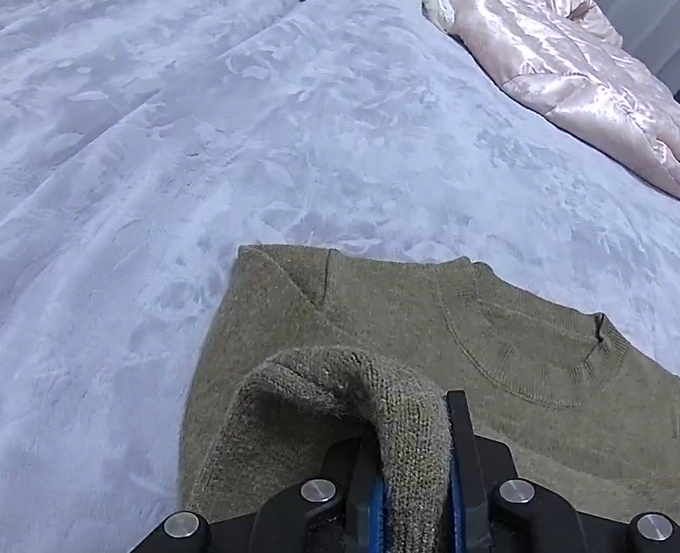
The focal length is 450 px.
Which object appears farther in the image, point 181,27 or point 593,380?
point 181,27

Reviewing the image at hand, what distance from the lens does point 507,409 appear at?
25.7 cm

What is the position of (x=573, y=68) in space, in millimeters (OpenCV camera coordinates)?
(323, -308, 529)

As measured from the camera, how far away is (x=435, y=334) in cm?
27.1

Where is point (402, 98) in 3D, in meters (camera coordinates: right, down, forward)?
(0.057, -0.177, 0.415)

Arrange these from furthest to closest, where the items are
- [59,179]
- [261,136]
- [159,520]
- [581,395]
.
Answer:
[261,136], [581,395], [59,179], [159,520]

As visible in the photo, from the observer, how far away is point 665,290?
38.8 cm

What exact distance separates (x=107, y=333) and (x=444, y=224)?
248 mm

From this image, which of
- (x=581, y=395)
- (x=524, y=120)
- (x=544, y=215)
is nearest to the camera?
(x=581, y=395)

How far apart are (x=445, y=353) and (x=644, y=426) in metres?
0.187

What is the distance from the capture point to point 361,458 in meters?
0.090

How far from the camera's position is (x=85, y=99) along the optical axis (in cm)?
29.5

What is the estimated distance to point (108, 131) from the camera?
0.266 m

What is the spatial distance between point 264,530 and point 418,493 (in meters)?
0.031

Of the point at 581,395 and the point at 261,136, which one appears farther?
the point at 261,136

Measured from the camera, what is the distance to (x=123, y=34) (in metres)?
0.359

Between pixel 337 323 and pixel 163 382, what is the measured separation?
0.335ft

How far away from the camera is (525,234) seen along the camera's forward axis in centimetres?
36.0

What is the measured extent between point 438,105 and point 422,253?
0.660 ft

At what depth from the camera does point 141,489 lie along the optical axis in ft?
0.580

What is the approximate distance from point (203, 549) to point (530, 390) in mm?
257

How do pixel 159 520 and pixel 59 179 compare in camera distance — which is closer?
pixel 159 520

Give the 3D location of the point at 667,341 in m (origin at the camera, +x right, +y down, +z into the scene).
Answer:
(0.316, 0.063, 0.346)
